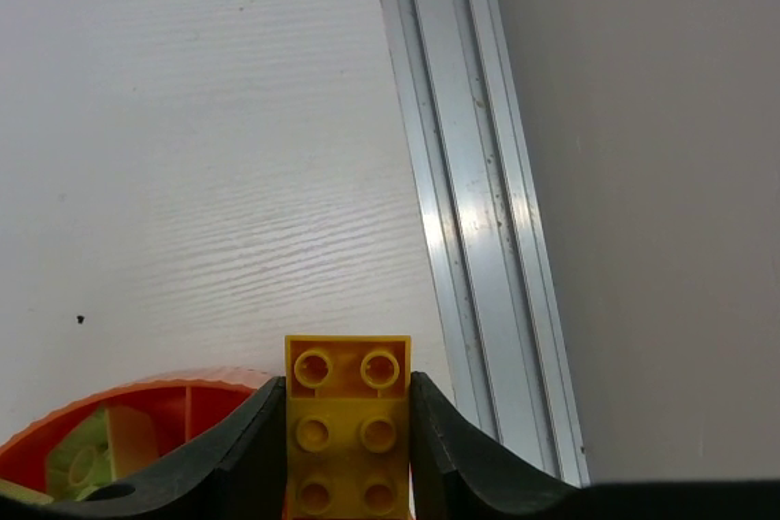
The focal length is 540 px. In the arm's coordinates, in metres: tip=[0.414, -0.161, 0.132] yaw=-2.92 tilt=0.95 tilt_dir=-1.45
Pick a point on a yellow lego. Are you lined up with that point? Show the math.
Yellow lego: at (346, 457)
Where the gripper would land if lowered straight down: (350, 387)
Gap right in the image ≈ -0.003 m
Gap up in the image ≈ -0.017 m
Image right, in the arm's axes = (cos(yaw), sin(yaw)) = (cos(-2.92), sin(-2.92)) = (-0.976, -0.220)
Image up, in the arm's axes = (-sin(yaw), cos(yaw)) = (0.220, -0.976)
Move = gap right × image right + gap up × image up = -0.003 × (-0.976, -0.220) + (-0.017) × (0.220, -0.976) = (-0.001, 0.017) m
New position = tip + move = (0.414, -0.161) + (-0.001, 0.017) = (0.413, -0.144) m
Distance to move = √((-0.001)² + 0.017²) = 0.017 m
Lined up (within 0.02 m)? 0.017 < 0.02, so yes
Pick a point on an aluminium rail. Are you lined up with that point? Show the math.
Aluminium rail: at (476, 231)
Where the gripper would land if lowered straight down: (350, 387)
Gap right in the image ≈ 0.076 m
Gap up in the image ≈ 0.071 m
Image right, in the arm's axes = (cos(yaw), sin(yaw)) = (cos(-2.92), sin(-2.92)) = (-0.976, -0.220)
Image up, in the arm's axes = (-sin(yaw), cos(yaw)) = (0.220, -0.976)
Move = gap right × image right + gap up × image up = 0.076 × (-0.976, -0.220) + 0.071 × (0.220, -0.976) = (-0.059, -0.086) m
New position = tip + move = (0.414, -0.161) + (-0.059, -0.086) = (0.355, -0.247) m
Distance to move = √((-0.059)² + (-0.086)²) = 0.104 m
Lined up (within 0.02 m)? 0.104 ≥ 0.02, so no
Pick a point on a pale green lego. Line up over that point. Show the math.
Pale green lego: at (86, 464)
Where the gripper would land if lowered straight down: (350, 387)
Gap right in the image ≈ -0.075 m
Gap up in the image ≈ -0.022 m
Image right, in the arm's axes = (cos(yaw), sin(yaw)) = (cos(-2.92), sin(-2.92)) = (-0.976, -0.220)
Image up, in the arm's axes = (-sin(yaw), cos(yaw)) = (0.220, -0.976)
Move = gap right × image right + gap up × image up = -0.075 × (-0.976, -0.220) + (-0.022) × (0.220, -0.976) = (0.068, 0.038) m
New position = tip + move = (0.414, -0.161) + (0.068, 0.038) = (0.482, -0.123) m
Distance to move = √(0.068² + 0.038²) = 0.078 m
Lined up to begin with (within 0.02 m)? 0.078 ≥ 0.02, so no
